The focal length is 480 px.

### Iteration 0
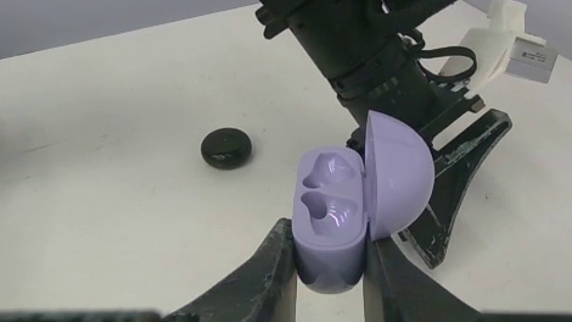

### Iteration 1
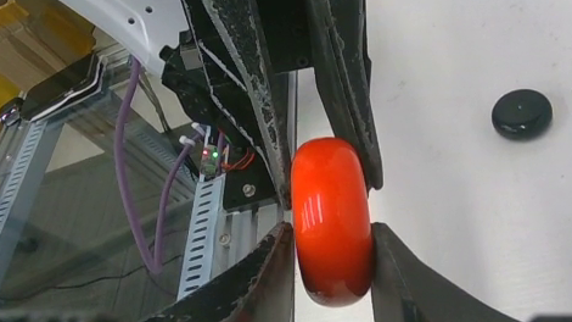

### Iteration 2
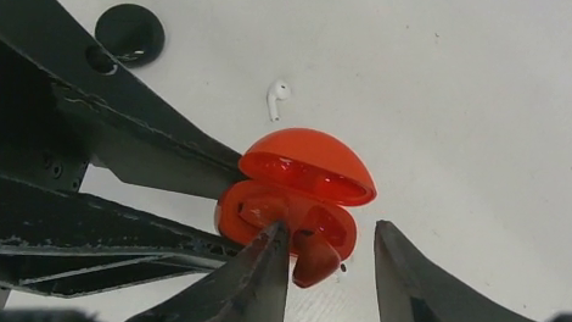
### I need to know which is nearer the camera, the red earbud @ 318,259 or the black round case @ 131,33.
the red earbud

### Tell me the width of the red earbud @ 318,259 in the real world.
about 1.5 centimetres


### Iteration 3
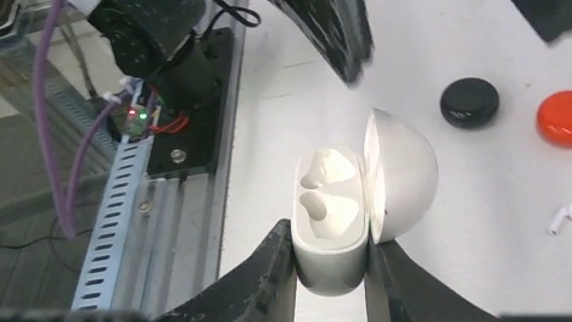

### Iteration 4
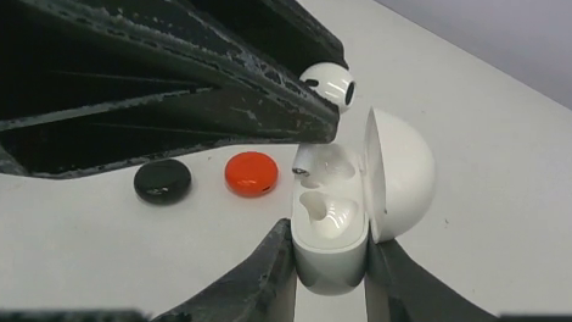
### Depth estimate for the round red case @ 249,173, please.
about 43.0 centimetres

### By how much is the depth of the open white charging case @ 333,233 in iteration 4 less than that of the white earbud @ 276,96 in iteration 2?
25.7 centimetres

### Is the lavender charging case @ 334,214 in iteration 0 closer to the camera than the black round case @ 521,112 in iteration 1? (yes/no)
yes

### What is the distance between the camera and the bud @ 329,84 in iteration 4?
about 12.6 centimetres

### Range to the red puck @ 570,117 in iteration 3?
about 36.0 centimetres

